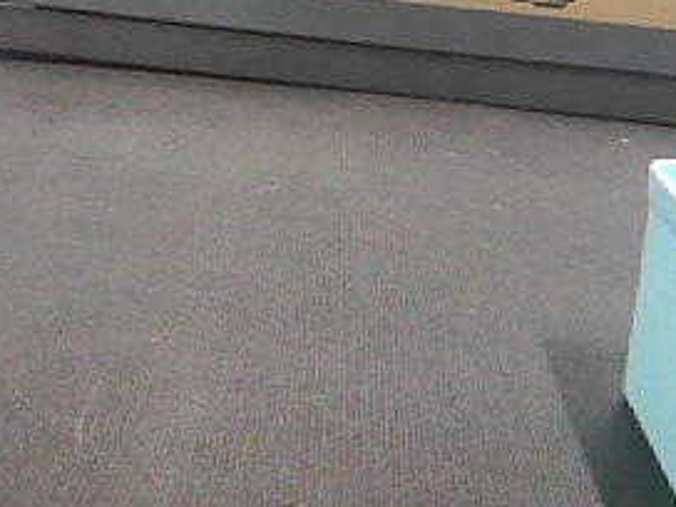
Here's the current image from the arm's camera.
How far from the camera would you say pixel (x=426, y=396) is?
1) 49.6 cm
2) 129.4 cm
3) 80.1 cm
1
Could you estimate how far pixel (x=167, y=304) is from the camera?
1) 81.3 cm
2) 37.7 cm
3) 55.4 cm
3
I need the depth offset of pixel (x=45, y=21) relative to pixel (x=587, y=451), please.
1) 100.2 cm
2) 51.2 cm
2
Pixel (x=237, y=132) is how far from the camera?
1) 41.4 cm
2) 83.3 cm
3) 20.6 cm
4) 10.2 cm
2
Less than 88 cm from the camera: is that where pixel (x=167, y=433) is?
1) No
2) Yes
2
Depth estimate for pixel (x=3, y=441), please.
1) 5.9 cm
2) 21.8 cm
3) 41.9 cm
4) 11.4 cm
3
